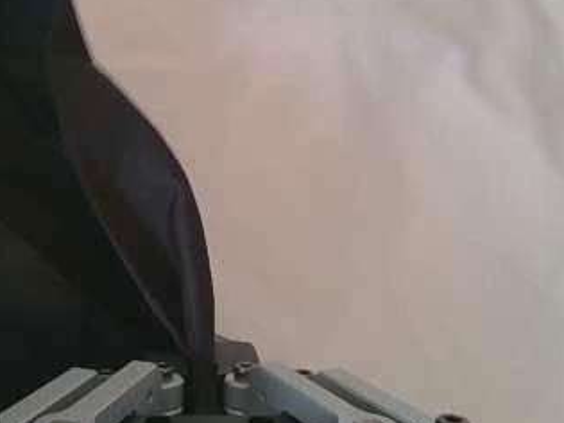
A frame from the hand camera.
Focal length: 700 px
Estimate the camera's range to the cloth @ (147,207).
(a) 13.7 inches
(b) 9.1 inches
b
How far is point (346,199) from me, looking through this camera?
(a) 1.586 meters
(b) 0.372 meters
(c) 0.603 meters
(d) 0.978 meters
b
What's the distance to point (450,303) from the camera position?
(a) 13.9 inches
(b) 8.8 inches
a
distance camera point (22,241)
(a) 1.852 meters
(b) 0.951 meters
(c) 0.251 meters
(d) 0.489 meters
c
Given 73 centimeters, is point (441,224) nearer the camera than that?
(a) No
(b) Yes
b
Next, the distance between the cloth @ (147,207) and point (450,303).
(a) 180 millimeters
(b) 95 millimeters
a
